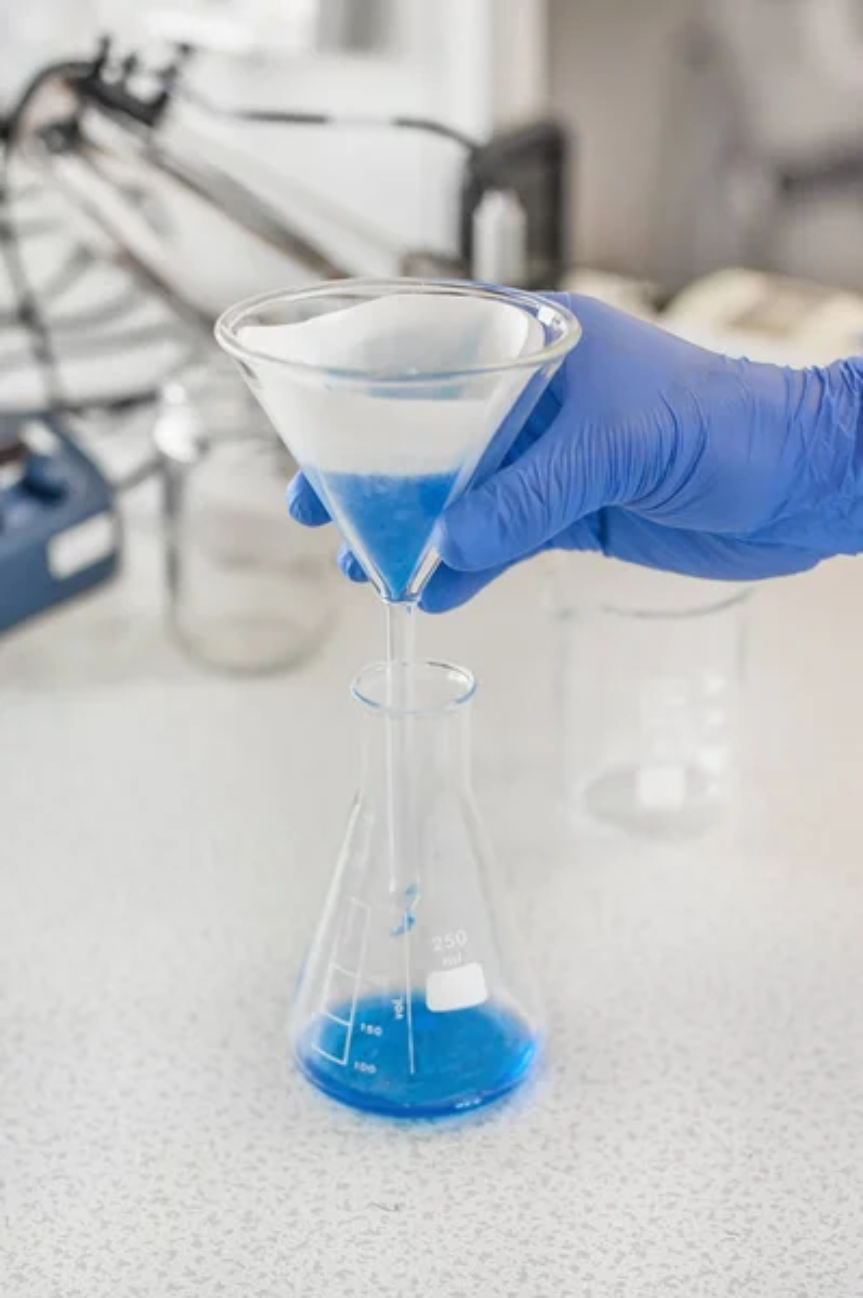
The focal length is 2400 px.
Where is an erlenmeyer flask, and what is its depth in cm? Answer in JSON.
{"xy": [414, 926], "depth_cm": 80.8}
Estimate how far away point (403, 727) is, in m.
0.799
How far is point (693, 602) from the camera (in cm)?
101.4
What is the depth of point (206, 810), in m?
0.998
